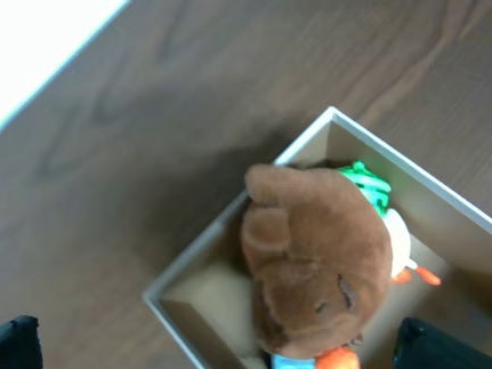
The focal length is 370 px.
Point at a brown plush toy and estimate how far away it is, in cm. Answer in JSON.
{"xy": [316, 243], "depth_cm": 20.1}
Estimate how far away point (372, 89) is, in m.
0.363
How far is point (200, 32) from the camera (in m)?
0.432
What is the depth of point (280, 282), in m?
0.197
